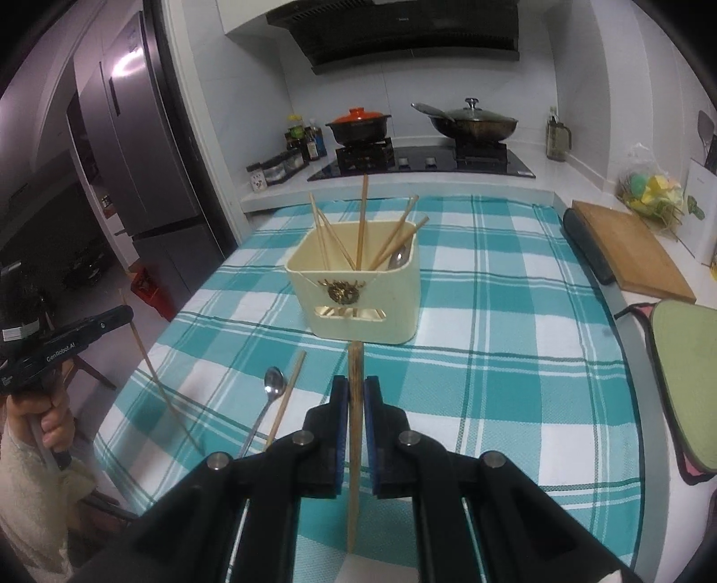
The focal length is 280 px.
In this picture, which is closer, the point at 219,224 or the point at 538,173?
the point at 538,173

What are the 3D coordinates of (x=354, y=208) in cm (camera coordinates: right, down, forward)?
(0.2, -28.2, 73.0)

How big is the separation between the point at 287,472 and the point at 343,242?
1.251ft

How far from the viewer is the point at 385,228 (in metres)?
0.386

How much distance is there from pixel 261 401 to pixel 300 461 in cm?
30.2

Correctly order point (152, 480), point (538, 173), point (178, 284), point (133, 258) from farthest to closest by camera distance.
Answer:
point (133, 258)
point (178, 284)
point (538, 173)
point (152, 480)

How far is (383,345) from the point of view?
1.233ft

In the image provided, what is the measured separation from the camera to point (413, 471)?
0.226 feet

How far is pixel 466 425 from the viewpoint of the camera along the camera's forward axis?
0.268m

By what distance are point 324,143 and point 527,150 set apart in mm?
957

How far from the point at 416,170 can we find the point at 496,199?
0.261m

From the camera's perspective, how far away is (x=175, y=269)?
125.3 centimetres

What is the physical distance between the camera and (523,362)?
0.304m

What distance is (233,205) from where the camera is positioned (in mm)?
868

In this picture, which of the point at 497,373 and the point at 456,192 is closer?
the point at 497,373

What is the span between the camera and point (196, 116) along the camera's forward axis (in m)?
0.611

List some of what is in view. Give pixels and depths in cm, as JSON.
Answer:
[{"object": "counter", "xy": [516, 359], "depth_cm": 31.0}, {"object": "leaning chopsticks", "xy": [362, 224], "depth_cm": 38.8}, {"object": "cream holder", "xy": [359, 296], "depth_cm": 32.5}]

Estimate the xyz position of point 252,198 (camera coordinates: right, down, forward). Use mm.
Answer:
(-362, -398, 876)
